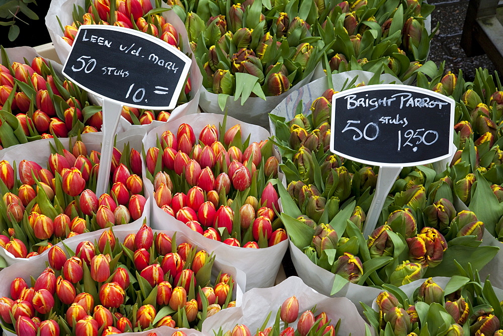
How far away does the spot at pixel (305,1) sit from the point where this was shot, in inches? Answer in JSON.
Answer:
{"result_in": 63.1}
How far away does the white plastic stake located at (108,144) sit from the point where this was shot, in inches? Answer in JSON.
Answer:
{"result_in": 48.7}
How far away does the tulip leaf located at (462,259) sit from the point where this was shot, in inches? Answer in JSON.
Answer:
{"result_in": 47.5}
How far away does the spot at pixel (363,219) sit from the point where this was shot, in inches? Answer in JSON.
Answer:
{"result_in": 49.7}
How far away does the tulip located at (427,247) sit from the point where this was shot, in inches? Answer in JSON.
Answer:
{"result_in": 46.9}
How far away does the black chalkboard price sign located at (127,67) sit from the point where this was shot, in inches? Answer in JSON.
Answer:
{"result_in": 47.8}
